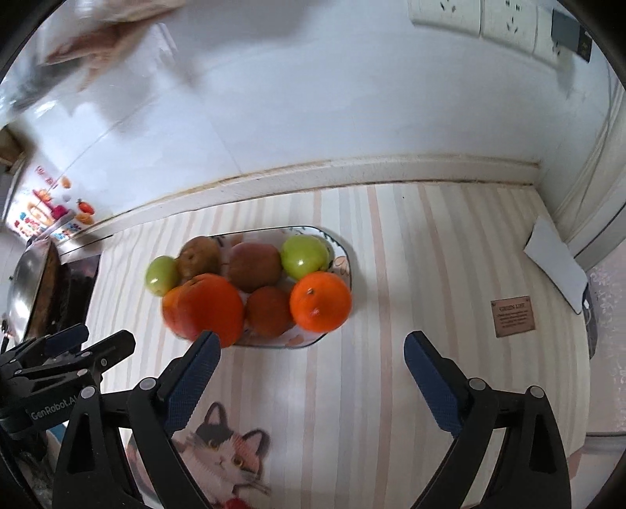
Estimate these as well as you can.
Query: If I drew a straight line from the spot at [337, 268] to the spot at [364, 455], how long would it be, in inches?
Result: That's roughly 8.9 inches.
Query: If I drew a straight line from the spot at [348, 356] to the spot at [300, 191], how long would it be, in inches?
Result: That's roughly 10.5 inches.
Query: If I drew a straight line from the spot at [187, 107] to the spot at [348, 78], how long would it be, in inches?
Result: That's roughly 8.3 inches.
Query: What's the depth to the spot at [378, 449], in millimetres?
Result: It's about 204 millimetres away.
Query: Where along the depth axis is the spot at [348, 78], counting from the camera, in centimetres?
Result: I'd estimate 22.0 centimetres.
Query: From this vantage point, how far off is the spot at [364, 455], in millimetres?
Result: Looks like 204 millimetres.
